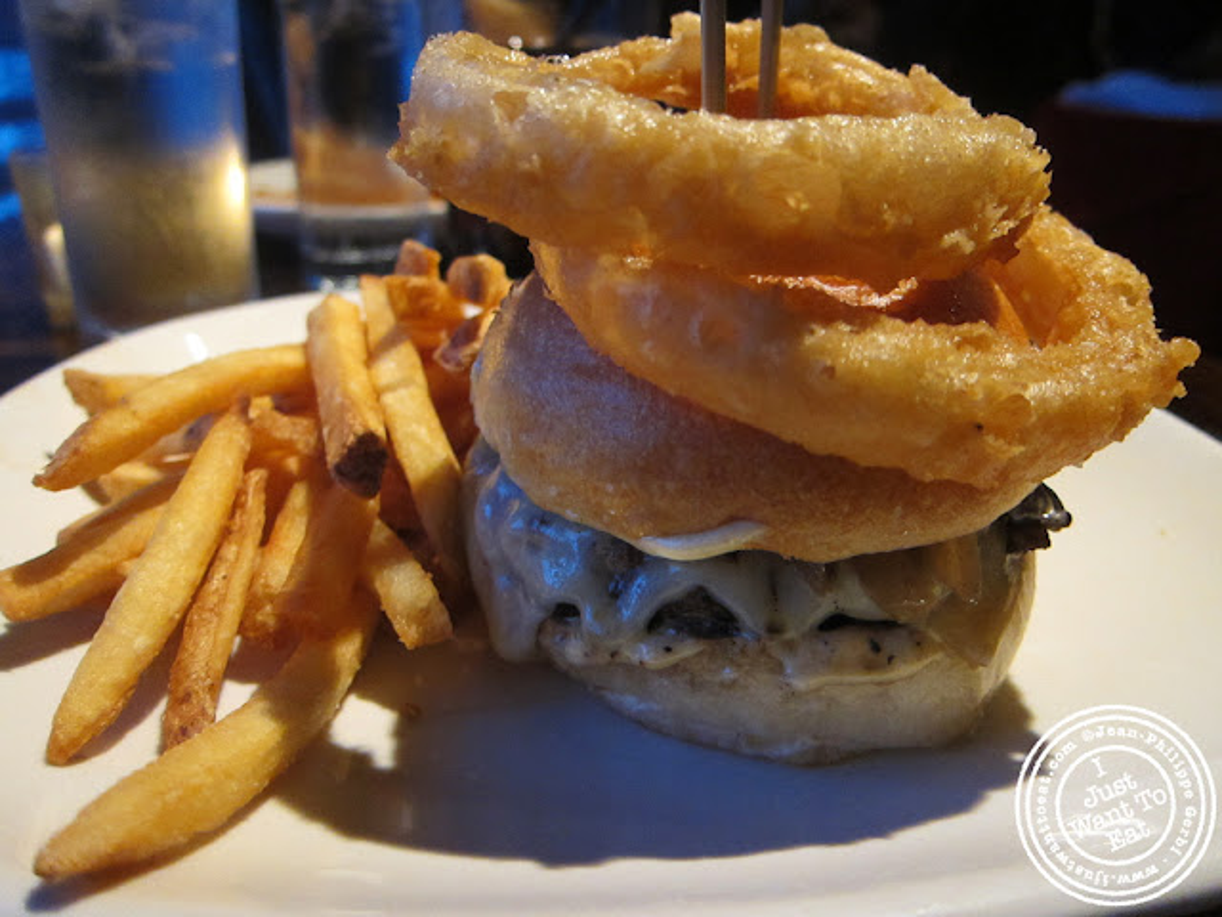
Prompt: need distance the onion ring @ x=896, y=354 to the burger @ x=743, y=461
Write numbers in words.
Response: Four centimetres.

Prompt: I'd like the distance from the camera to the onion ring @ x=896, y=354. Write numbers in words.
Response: Twenty-five centimetres.

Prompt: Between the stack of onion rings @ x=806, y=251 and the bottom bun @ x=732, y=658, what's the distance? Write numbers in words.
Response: Eight centimetres.

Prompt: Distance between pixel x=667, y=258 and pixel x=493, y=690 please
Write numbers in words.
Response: Ten centimetres.

